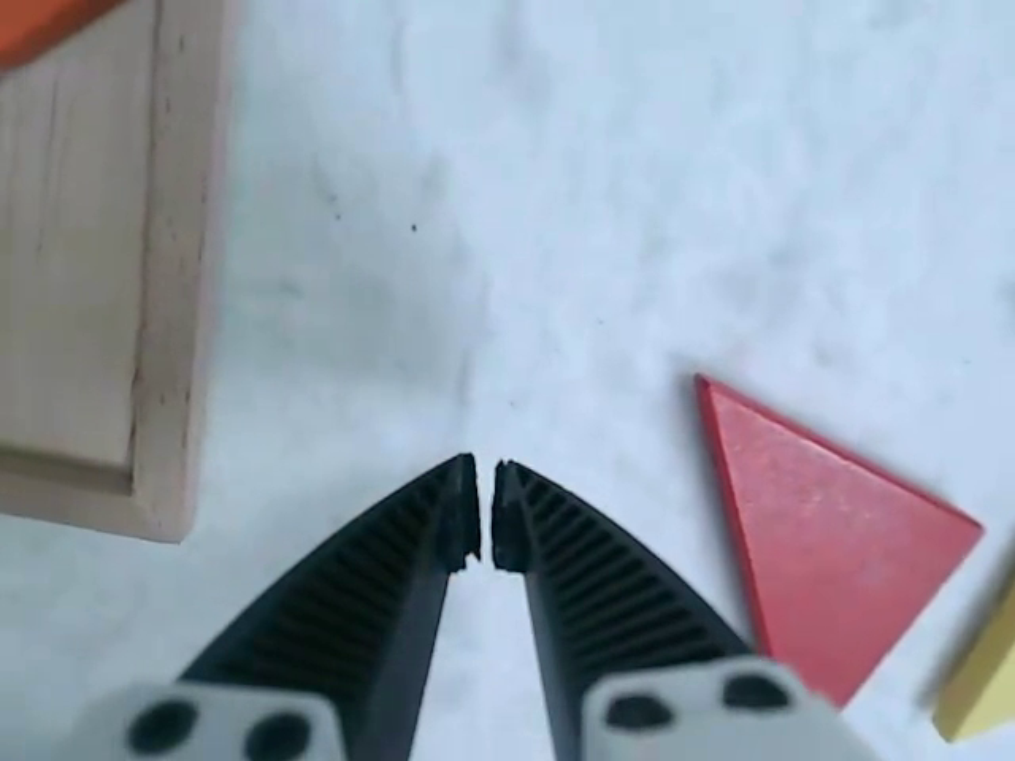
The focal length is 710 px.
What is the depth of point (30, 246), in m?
0.134
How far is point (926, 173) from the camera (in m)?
0.132
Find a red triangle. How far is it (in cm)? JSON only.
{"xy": [825, 531], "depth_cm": 14.5}
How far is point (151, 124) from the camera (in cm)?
12.8
